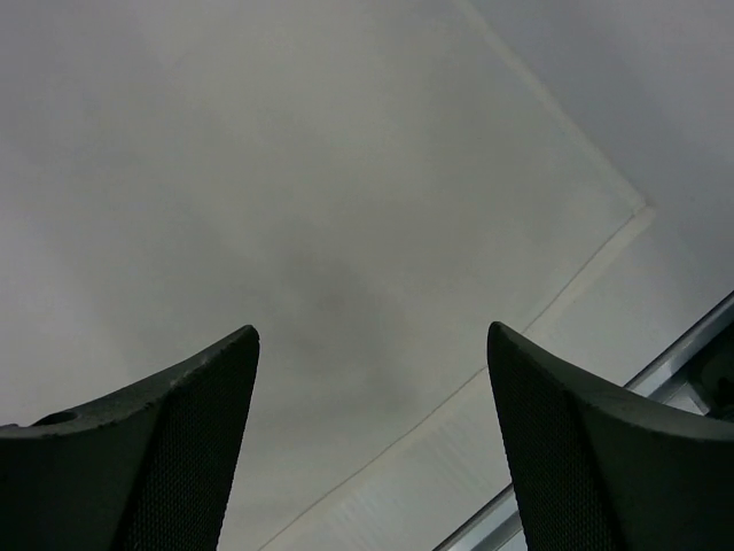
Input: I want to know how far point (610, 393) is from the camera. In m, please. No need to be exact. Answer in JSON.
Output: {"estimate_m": 0.09}
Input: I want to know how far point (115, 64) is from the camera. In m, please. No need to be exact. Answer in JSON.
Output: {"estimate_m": 0.23}
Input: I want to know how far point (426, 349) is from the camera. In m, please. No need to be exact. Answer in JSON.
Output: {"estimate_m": 0.24}
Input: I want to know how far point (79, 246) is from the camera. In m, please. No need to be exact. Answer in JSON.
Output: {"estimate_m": 0.23}
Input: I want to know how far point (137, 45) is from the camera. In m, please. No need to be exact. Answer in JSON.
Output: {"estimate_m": 0.24}
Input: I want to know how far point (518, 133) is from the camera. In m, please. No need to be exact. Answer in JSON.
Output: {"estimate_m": 0.24}
